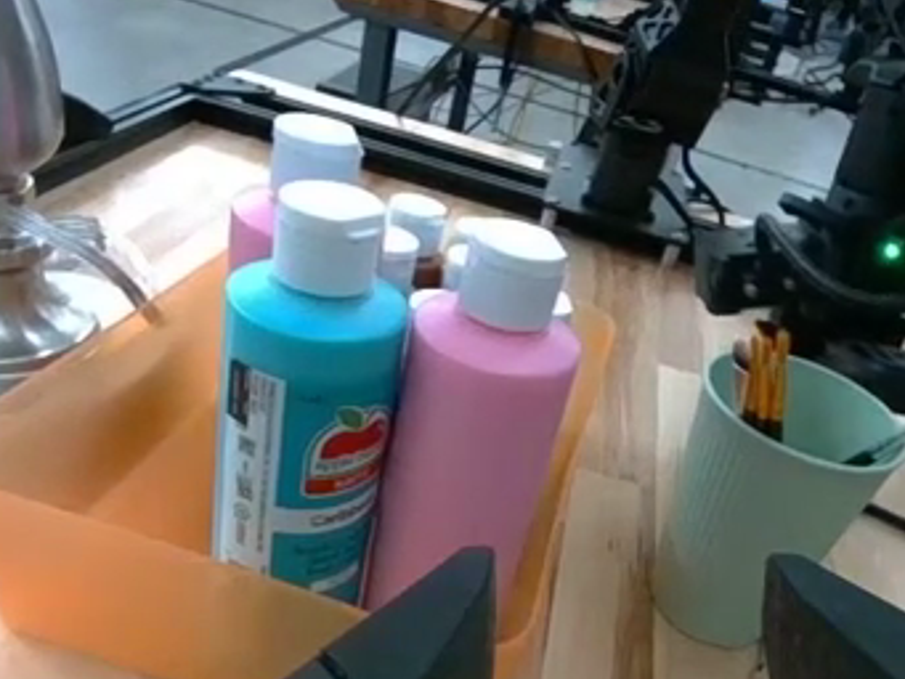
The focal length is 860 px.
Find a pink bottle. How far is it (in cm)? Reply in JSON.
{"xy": [476, 399], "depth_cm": 24.7}
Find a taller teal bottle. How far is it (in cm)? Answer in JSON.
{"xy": [295, 415], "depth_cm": 24.8}
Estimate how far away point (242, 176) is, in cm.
66.0
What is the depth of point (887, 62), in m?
0.405
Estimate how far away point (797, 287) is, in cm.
41.8
